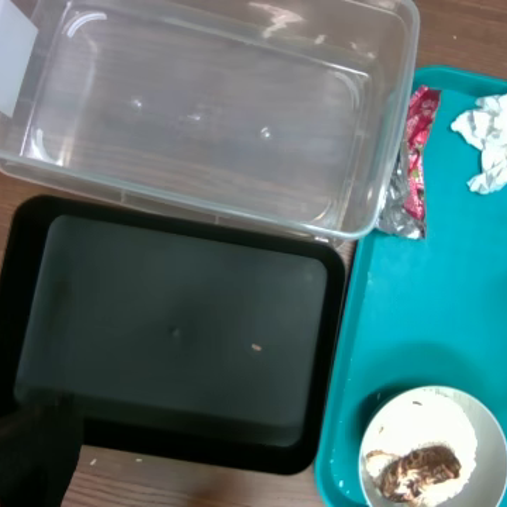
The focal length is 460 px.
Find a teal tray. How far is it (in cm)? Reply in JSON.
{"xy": [483, 303], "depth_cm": 41.7}
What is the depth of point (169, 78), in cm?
41.4
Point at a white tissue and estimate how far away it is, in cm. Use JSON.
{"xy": [504, 128], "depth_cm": 40.2}
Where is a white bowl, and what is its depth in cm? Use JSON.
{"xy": [423, 400], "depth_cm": 39.3}
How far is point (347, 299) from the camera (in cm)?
40.0
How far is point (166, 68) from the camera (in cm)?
41.4
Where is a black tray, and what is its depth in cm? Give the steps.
Location: (166, 316)
Edge pixels: (139, 451), (180, 220)
Apparent span = sqrt((180 - 139)^2 + (451 - 220)^2) = 235 px
True span ≈ 19.8 cm
Depth = focal length * true span / apparent span = 460 * 19.8 / 235 = 38.8 cm
